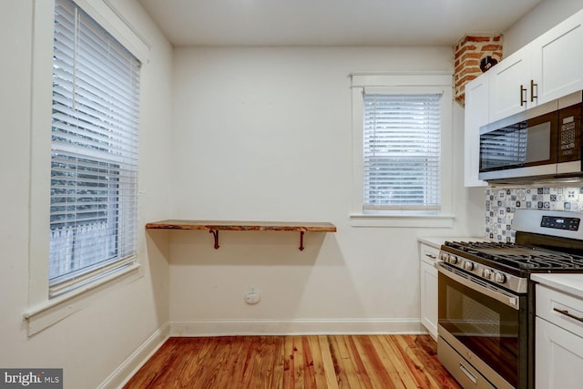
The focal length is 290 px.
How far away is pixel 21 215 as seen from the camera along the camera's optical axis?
46.6 inches

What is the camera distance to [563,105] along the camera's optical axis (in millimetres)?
1506

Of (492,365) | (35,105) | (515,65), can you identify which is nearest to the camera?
(35,105)

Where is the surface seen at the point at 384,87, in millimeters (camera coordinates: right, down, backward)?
(854, -983, -2621)

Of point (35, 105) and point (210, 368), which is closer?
point (35, 105)

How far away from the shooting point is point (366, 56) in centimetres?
265

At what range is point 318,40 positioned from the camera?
2.55 meters

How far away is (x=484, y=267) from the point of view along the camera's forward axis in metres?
1.65

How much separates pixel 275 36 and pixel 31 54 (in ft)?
5.86

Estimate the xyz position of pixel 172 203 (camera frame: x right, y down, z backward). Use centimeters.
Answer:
(-110, 8, -264)

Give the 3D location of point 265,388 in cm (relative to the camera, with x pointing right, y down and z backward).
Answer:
(-17, 127, -188)

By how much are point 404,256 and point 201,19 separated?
265 cm

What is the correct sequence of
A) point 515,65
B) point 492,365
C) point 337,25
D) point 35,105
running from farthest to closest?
1. point 337,25
2. point 515,65
3. point 492,365
4. point 35,105

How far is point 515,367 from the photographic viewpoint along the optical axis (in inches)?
56.2

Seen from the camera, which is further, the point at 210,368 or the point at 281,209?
the point at 281,209

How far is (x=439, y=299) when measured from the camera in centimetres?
212

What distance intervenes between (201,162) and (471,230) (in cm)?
256

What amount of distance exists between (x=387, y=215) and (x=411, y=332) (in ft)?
3.54

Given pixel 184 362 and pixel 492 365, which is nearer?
pixel 492 365

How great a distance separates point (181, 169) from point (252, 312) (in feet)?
4.79

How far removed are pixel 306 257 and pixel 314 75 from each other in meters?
1.68

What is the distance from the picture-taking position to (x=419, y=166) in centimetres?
264

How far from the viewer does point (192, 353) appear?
2.29 meters
